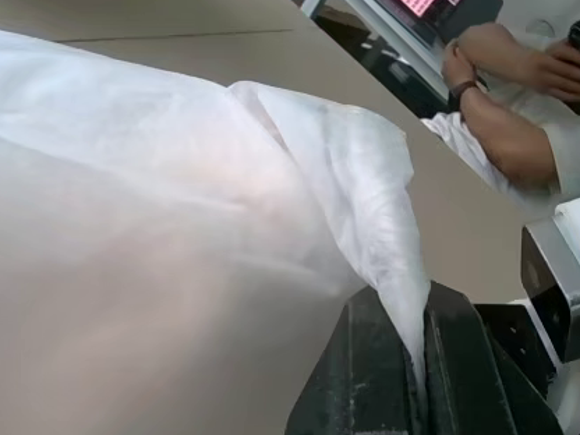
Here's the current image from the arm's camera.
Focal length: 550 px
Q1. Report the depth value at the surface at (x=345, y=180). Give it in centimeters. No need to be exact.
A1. 10 cm.

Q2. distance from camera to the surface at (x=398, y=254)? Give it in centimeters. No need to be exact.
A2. 8 cm.

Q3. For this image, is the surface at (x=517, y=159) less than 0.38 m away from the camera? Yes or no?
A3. No.

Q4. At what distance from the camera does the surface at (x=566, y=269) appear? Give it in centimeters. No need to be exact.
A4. 15 cm.

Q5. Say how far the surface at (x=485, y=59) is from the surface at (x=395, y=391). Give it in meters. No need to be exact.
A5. 0.98 m.

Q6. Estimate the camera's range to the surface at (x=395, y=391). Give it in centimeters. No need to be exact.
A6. 6 cm.

